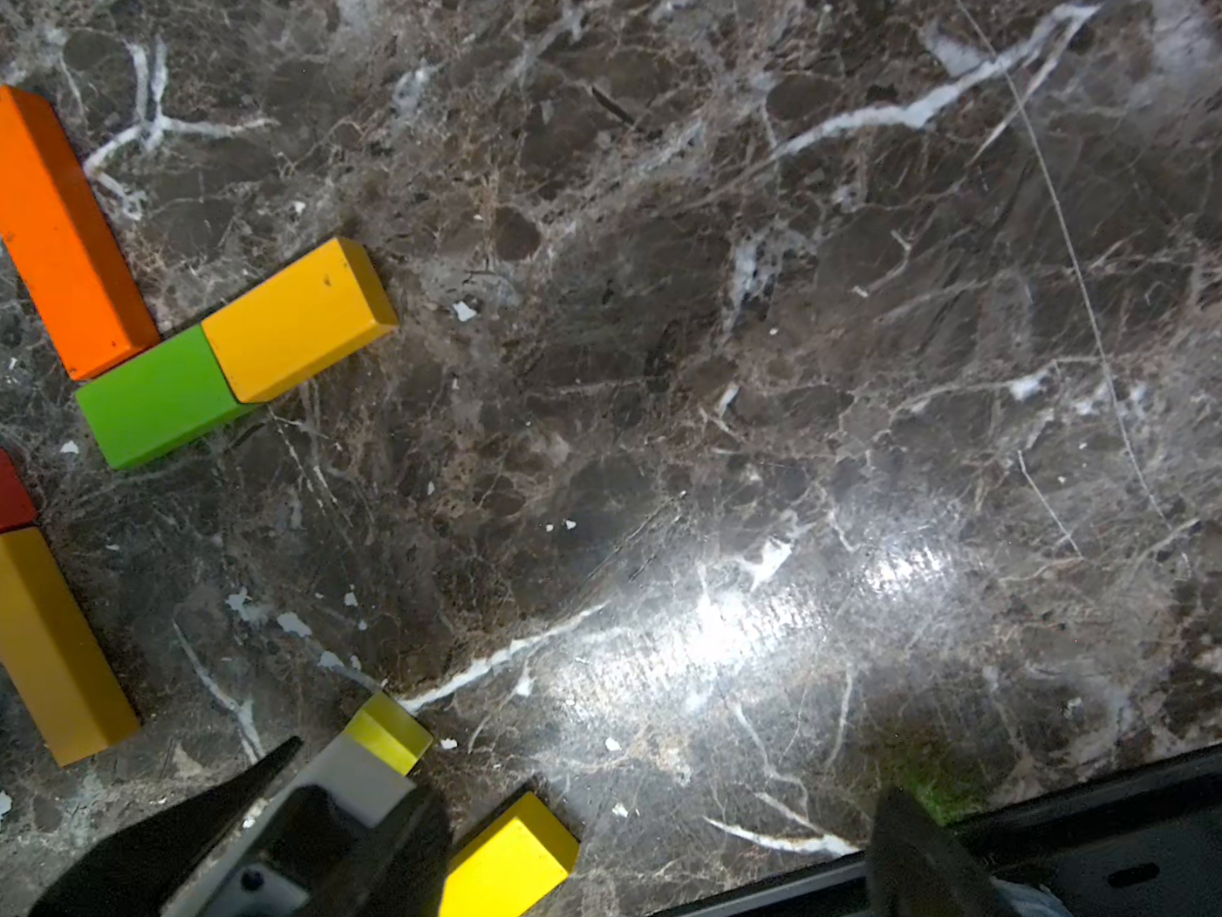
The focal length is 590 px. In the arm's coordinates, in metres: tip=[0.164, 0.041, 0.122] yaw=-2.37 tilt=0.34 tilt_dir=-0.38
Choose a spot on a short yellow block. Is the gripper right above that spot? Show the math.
Short yellow block: at (385, 728)
Where the gripper would land: (703, 569)
Error right in the picture ≈ -0.119 m
Error up in the picture ≈ -0.060 m
Picture right, in the arm's axes = (cos(yaw), sin(yaw)) = (cos(-2.37), sin(-2.37)) = (-0.717, -0.697)
Picture up, in the arm's axes = (-sin(yaw), cos(yaw)) = (0.697, -0.717)
Move = error right * picture right + error up * picture up = -0.119 * (-0.717, -0.697) + (-0.060) * (0.697, -0.717) = (0.044, 0.126) m
Target = tip + move = (0.164, 0.041) + (0.044, 0.126) = (0.208, 0.167) m
Length of the move = sqrt(0.044^2 + 0.126^2) = 0.133 m
Lined up (within 0.02 m)? 0.133 >= 0.02, so no
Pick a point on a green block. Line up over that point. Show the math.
Green block: at (158, 400)
Where the gripper would land: (703, 569)
Error right in the picture ≈ -0.196 m
Error up in the picture ≈ 0.054 m
Picture right, in the arm's axes = (cos(yaw), sin(yaw)) = (cos(-2.37), sin(-2.37)) = (-0.717, -0.697)
Picture up, in the arm's axes = (-sin(yaw), cos(yaw)) = (0.697, -0.717)
Move = error right * picture right + error up * picture up = -0.196 * (-0.717, -0.697) + 0.054 * (0.697, -0.717) = (0.178, 0.098) m
Target = tip + move = (0.164, 0.041) + (0.178, 0.098) = (0.342, 0.139) m
Length of the move = sqrt(0.178^2 + 0.098^2) = 0.203 m
Lined up already (within 0.02 m)? 0.203 >= 0.02, so no
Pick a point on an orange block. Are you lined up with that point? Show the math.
Orange block: at (12, 146)
Where the gripper would land: (703, 569)
Error right in the picture ≈ -0.240 m
Error up in the picture ≈ 0.135 m
Picture right, in the arm's axes = (cos(yaw), sin(yaw)) = (cos(-2.37), sin(-2.37)) = (-0.717, -0.697)
Picture up, in the arm's axes = (-sin(yaw), cos(yaw)) = (0.697, -0.717)
Move = error right * picture right + error up * picture up = -0.240 * (-0.717, -0.697) + 0.135 * (0.697, -0.717) = (0.266, 0.070) m
Target = tip + move = (0.164, 0.041) + (0.266, 0.070) = (0.430, 0.111) m
Length of the move = sqrt(0.266^2 + 0.070^2) = 0.275 m
Lined up (within 0.02 m)? 0.275 >= 0.02, so no
